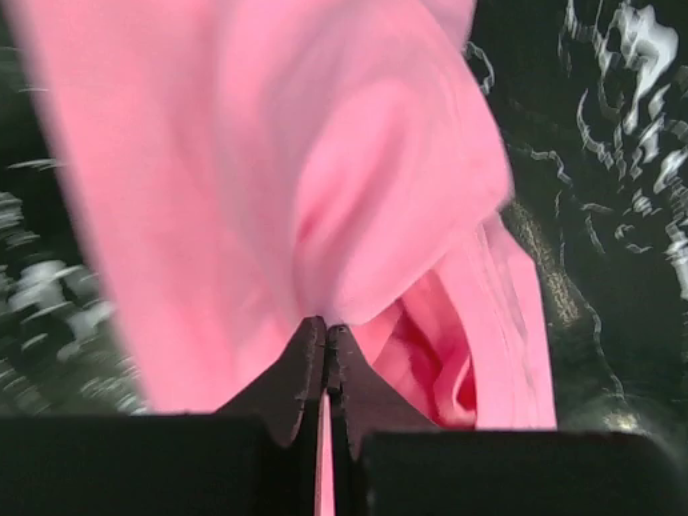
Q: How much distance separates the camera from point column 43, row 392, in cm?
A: Its depth is about 23.3 cm.
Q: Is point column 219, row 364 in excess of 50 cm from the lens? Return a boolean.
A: false
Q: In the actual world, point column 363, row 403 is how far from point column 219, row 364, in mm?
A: That's roughly 154 mm.
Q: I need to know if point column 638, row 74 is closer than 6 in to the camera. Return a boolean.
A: false
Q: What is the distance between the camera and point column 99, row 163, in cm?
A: That's 21.8 cm.
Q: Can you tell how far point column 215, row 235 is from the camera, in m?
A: Around 0.222 m.
